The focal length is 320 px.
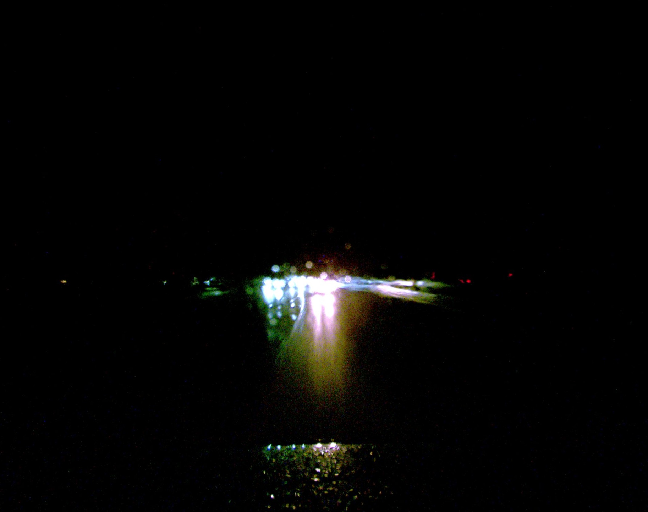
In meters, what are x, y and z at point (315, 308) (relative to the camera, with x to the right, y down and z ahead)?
(-0.44, 2.70, 16.51)

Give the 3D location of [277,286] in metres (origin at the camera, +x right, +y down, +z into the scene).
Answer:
(-6.92, 4.47, 47.99)

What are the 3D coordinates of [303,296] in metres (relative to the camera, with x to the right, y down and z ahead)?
(-1.74, 3.47, 27.75)

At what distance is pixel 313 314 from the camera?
14333mm

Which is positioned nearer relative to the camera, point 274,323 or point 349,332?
point 349,332

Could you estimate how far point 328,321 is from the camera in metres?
11.6

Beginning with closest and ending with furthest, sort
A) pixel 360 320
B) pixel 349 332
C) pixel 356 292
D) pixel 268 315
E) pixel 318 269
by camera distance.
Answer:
pixel 349 332 → pixel 360 320 → pixel 268 315 → pixel 356 292 → pixel 318 269

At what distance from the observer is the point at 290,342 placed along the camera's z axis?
8.34m

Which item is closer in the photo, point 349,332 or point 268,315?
point 349,332

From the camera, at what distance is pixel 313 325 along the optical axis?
429 inches

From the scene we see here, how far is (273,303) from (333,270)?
41.2 m

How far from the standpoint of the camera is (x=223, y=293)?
34.5 m

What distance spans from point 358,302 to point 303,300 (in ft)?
19.0

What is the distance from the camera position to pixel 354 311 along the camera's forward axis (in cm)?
1448

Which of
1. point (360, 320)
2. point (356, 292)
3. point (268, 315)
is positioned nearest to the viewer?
point (360, 320)

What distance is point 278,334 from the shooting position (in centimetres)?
981

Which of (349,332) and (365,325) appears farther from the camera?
(365,325)

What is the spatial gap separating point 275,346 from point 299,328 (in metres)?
2.74

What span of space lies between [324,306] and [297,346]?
9.87 m

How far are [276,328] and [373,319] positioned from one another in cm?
349

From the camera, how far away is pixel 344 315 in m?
13.1

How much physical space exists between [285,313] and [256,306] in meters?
5.65

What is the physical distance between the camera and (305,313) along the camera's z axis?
47.8 feet
